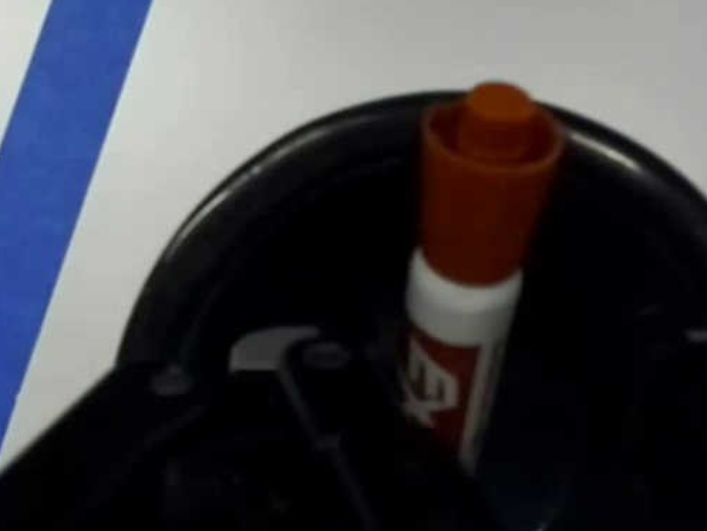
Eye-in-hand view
Farther one, the point at (219,487) or the marker at (475,224)? Tell me briefly. Answer: Probably the marker at (475,224).
From where the camera sits, does the point at (61,194) lie nearer than the point at (686,208)? Answer yes or no. Answer: No.
For this image, is the point at (552,41) less than 0.45m away from the camera? Answer yes or no. Answer: Yes.
Out of the point at (485,405) and the point at (77,346), which one is the farther away? Answer in a sentence. Answer: That's the point at (77,346).
Can you tell how far the point at (434,265) is from the camera in m? Answer in a sentence. Answer: It's about 0.16m away.
